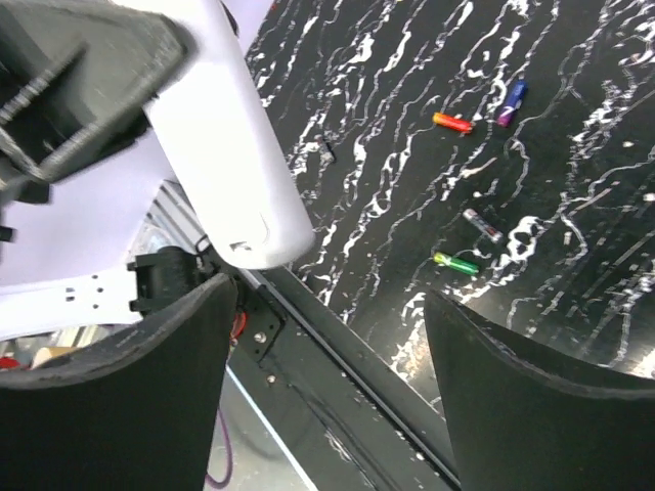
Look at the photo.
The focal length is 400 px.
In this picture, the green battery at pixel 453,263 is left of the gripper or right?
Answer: Right.
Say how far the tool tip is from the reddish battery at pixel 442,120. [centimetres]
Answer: Looks like 34 centimetres.
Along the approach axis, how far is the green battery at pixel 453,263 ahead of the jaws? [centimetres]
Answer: Around 16 centimetres forward.
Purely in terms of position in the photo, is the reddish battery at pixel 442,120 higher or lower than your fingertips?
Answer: The reddish battery at pixel 442,120 is higher in the photo.
